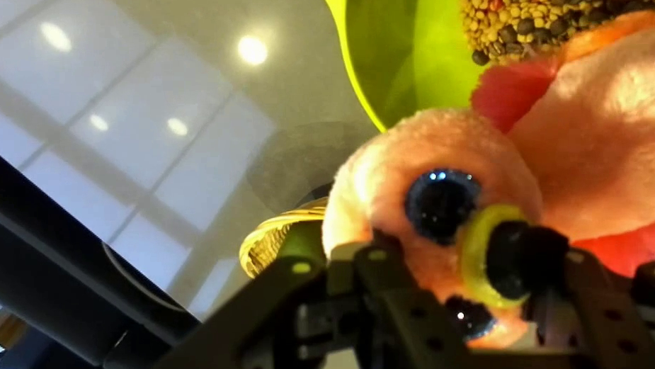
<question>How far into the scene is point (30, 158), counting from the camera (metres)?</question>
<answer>Roughly 0.670 m.</answer>
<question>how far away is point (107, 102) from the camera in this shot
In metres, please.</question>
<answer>Roughly 0.516 m.</answer>
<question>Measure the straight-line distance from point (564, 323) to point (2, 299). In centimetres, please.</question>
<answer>Roughly 237.3 cm.</answer>
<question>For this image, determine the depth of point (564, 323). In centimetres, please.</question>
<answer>Roughly 10.2 cm.</answer>
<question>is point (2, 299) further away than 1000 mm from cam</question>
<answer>Yes.</answer>
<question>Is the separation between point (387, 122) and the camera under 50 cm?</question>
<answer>Yes.</answer>
